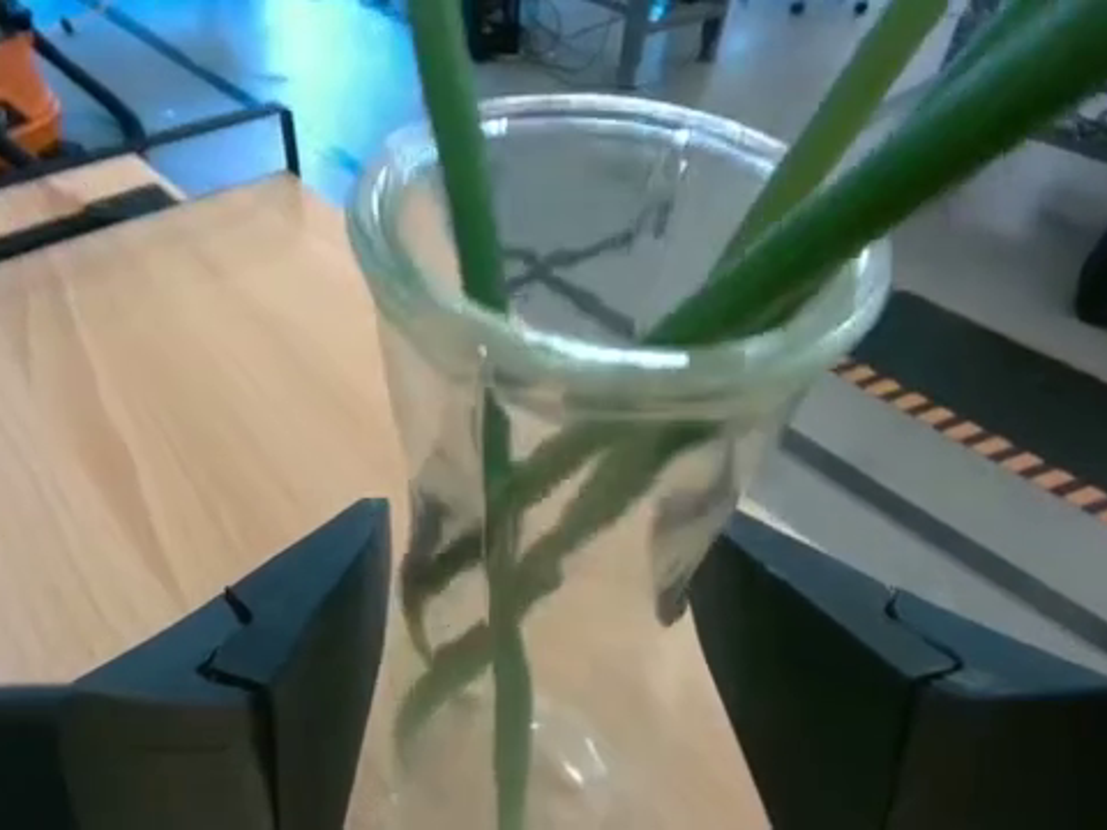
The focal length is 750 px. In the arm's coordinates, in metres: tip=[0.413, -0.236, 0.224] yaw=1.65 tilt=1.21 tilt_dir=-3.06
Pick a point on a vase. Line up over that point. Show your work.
Vase: pixel (628, 761)
Going straight down, the gripper lands at: (532, 783)
Error right in the picture ≈ 0.022 m
Error up in the picture ≈ 0.004 m
Picture right, in the arm's axes = (cos(yaw), sin(yaw)) = (cos(1.65), sin(1.65)) = (-0.079, 0.997)
Picture up, in the arm's axes = (-sin(yaw), cos(yaw)) = (-0.997, -0.079)
Move = error right × picture right + error up × picture up = 0.022 × (-0.079, 0.997) + 0.004 × (-0.997, -0.079) = (-0.006, 0.022) m
New position = tip + move = (0.413, -0.236) + (-0.006, 0.022) = (0.407, -0.214) m
Distance to move = √((-0.006)² + 0.022²) = 0.023 m
Lined up to begin with (within 0.02 m)? 0.023 ≥ 0.02, so no
